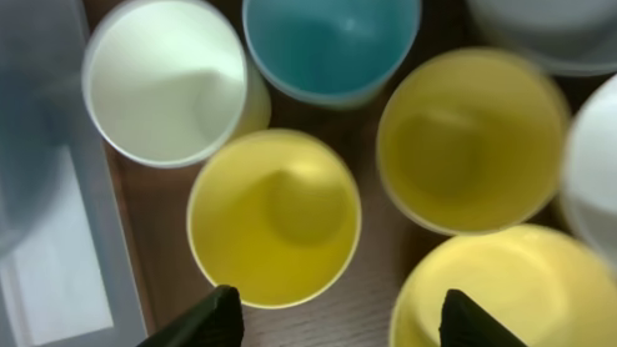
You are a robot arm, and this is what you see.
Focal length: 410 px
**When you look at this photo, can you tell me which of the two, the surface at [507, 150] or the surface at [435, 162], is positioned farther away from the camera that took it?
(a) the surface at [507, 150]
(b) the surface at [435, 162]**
b

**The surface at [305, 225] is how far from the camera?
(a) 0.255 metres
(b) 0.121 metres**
a

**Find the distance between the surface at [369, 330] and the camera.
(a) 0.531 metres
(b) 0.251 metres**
b

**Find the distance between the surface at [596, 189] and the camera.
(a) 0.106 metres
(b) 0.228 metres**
b

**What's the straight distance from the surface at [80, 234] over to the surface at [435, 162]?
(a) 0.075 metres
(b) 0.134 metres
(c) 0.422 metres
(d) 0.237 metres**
d

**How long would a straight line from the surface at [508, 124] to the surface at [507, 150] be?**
0.014 metres.

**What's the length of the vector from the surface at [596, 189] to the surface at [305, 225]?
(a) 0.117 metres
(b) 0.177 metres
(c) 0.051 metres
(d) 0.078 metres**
b

